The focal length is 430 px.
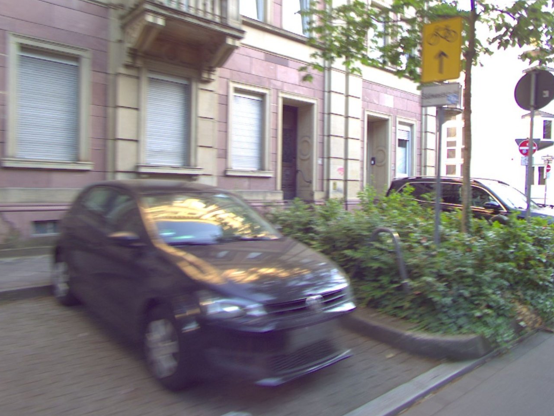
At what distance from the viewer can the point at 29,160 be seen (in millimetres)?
7098

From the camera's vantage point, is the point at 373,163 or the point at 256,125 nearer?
the point at 256,125

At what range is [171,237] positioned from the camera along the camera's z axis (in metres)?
3.54

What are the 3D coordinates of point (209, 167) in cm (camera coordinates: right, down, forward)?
(-151, -86, 944)

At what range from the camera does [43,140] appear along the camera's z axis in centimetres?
743

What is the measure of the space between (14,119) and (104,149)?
1.56 metres

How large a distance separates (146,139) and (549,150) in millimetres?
28089

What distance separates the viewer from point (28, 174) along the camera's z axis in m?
7.16

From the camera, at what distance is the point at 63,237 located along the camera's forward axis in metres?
4.76

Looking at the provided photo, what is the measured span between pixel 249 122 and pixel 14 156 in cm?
526

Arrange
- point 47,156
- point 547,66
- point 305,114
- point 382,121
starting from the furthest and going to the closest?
point 382,121, point 305,114, point 47,156, point 547,66

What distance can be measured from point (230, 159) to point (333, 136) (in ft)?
11.7

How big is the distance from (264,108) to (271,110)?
7.5 inches

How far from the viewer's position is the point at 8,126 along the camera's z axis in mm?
6900

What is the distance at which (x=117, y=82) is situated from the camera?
797 cm

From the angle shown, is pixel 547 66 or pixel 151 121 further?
pixel 151 121

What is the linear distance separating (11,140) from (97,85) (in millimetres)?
1784

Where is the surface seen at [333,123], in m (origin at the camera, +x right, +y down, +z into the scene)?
(1.60, -2.31, 12.19)

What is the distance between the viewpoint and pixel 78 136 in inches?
304

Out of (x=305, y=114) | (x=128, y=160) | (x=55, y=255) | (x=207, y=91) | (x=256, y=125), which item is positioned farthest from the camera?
(x=305, y=114)

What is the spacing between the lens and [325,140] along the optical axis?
1214cm

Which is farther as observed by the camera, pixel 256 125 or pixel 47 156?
pixel 256 125

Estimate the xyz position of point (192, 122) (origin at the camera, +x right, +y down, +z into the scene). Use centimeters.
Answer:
(-182, -176, 909)
